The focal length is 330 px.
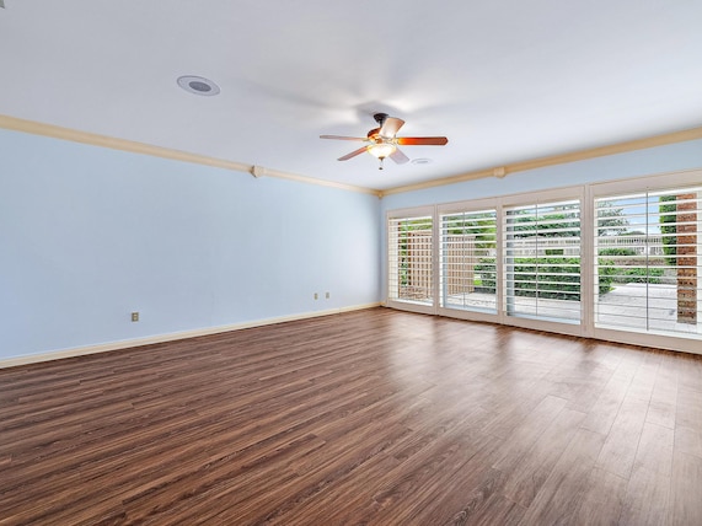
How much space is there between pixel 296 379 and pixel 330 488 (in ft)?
4.77

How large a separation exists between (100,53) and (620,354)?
17.7 ft

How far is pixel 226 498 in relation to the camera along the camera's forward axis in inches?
59.4

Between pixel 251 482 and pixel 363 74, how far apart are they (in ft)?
8.89

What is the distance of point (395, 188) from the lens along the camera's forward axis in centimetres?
659

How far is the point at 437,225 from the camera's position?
5906mm

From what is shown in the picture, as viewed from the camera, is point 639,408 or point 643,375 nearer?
point 639,408

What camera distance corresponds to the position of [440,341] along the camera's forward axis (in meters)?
4.15

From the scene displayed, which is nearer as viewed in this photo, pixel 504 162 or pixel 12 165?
pixel 12 165

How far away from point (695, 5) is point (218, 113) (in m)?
3.52

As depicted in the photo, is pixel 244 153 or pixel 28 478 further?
pixel 244 153

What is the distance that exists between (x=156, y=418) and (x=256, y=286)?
2954 mm

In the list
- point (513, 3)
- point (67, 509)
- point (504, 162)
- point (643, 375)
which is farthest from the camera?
point (504, 162)

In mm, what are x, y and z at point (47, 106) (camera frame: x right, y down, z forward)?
(-2820, -1459, 3123)

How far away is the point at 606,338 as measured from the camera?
13.3ft

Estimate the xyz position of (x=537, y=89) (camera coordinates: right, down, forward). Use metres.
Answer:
(1.55, -1.44, 2.68)

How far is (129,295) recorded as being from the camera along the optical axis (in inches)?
160

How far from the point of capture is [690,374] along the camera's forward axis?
2907 mm

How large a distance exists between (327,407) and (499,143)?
357 centimetres

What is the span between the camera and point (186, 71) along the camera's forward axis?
2.51 m

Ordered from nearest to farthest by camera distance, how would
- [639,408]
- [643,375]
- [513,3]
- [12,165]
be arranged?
[513,3], [639,408], [643,375], [12,165]

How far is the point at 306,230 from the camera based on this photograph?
576 cm

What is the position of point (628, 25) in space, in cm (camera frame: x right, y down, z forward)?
(169, -144, 194)
